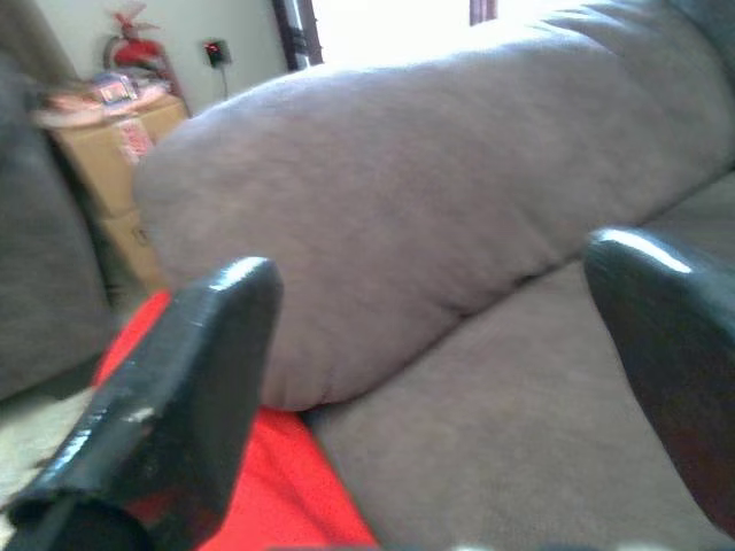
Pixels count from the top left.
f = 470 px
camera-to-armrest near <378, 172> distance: 31.7 centimetres
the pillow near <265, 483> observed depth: 25.0 centimetres
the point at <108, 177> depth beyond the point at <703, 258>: 83.8 centimetres
